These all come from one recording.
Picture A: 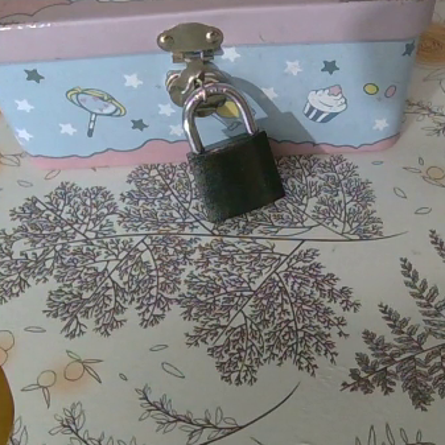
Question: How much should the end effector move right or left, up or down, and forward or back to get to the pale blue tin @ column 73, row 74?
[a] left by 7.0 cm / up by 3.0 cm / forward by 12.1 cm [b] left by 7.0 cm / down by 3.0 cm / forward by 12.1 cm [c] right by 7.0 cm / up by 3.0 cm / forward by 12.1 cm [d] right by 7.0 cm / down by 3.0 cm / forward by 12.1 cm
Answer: a

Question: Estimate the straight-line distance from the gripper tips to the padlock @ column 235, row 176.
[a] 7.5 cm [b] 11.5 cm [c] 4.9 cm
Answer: b

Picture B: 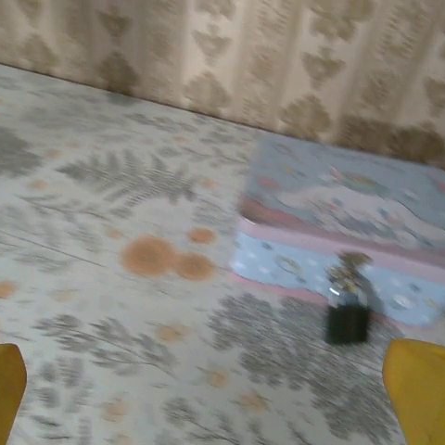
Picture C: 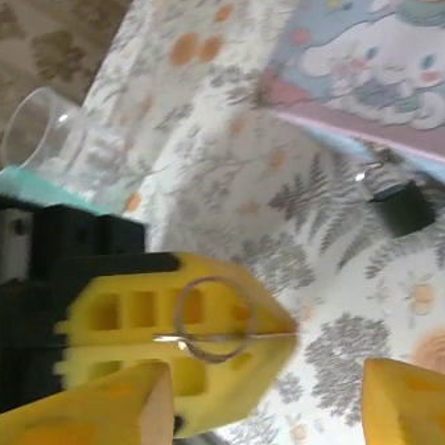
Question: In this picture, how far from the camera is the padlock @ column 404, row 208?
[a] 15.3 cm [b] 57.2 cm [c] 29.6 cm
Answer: c

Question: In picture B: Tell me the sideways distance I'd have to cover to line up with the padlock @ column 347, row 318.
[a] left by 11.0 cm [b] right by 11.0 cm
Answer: b

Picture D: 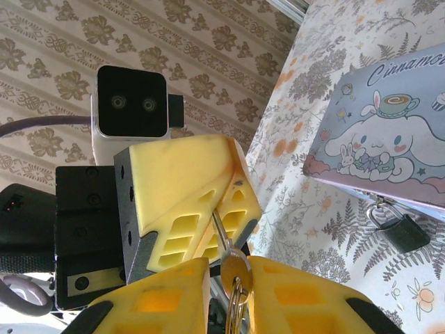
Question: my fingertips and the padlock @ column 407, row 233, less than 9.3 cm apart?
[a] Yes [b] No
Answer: b

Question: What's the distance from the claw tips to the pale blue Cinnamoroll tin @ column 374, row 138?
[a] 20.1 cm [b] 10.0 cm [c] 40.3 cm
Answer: a

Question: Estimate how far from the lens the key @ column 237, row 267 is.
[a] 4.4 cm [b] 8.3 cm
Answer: b

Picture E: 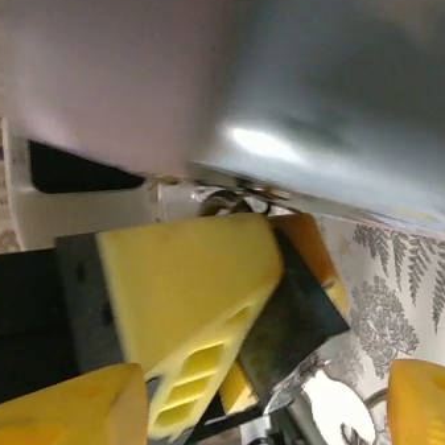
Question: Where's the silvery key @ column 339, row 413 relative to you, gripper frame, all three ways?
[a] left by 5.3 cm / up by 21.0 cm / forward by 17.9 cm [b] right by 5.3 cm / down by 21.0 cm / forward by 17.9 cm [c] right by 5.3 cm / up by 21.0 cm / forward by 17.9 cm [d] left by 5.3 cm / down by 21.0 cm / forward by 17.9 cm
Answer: b

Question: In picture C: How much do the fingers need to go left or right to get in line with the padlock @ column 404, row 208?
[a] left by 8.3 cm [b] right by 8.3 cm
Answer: b

